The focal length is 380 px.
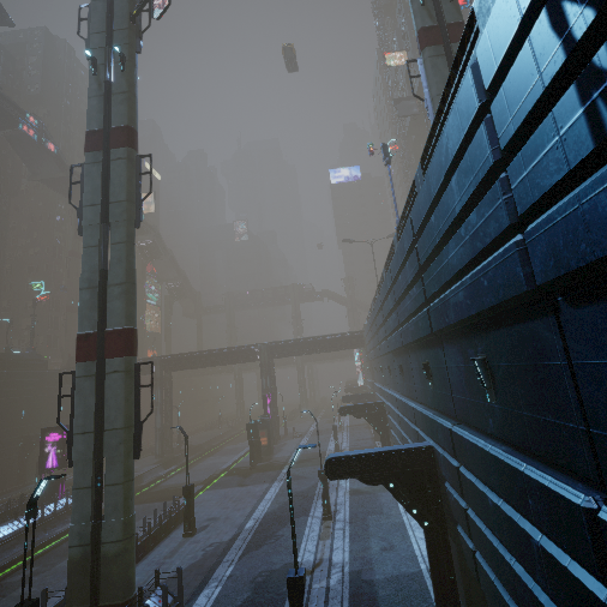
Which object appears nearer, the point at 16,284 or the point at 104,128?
the point at 104,128

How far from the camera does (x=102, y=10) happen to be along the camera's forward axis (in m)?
18.3

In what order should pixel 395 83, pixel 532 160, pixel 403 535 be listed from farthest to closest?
pixel 395 83 → pixel 403 535 → pixel 532 160

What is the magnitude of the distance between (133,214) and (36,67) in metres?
77.6

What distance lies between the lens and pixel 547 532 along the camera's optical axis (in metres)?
5.33

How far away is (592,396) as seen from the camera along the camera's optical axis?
4135 millimetres

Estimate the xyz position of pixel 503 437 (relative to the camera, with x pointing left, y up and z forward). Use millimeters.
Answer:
(-3668, -2407, 6990)

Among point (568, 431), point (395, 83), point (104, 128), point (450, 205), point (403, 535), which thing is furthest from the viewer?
point (395, 83)

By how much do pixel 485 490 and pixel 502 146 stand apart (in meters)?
6.78

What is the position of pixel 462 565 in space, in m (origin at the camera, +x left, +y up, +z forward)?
(-4.86, -7.84, 11.99)

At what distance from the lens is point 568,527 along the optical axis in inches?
187

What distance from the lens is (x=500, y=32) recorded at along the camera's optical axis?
4.34 metres

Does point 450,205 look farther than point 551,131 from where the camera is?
Yes

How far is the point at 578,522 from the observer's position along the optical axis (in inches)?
176

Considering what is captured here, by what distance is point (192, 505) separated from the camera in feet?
74.6

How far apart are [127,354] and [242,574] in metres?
10.4

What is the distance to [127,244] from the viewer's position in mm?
16120

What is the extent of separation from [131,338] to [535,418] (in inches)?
555

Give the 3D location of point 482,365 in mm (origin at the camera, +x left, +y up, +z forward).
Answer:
(-3448, -1150, 7227)

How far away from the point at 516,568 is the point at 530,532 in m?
1.44

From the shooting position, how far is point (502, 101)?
15.1 feet

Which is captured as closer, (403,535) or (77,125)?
(403,535)

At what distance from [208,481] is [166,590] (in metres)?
22.5
